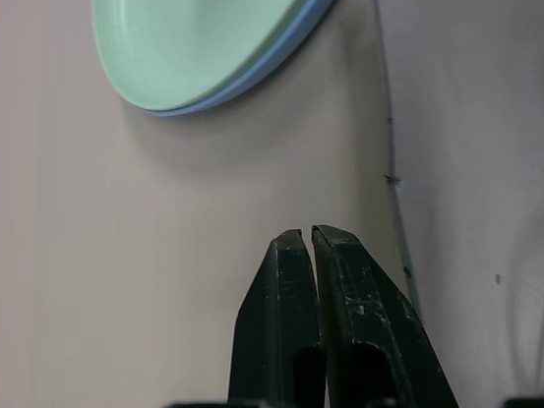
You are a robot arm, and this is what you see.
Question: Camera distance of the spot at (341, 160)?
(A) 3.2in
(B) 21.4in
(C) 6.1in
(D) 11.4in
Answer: (C)

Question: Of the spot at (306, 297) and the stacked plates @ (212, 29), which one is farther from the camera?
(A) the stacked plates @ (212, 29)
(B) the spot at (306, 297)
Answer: (A)

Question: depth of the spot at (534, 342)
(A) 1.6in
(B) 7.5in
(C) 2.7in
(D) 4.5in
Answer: (D)

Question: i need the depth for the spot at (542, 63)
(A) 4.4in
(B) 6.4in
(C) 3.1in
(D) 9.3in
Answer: (A)

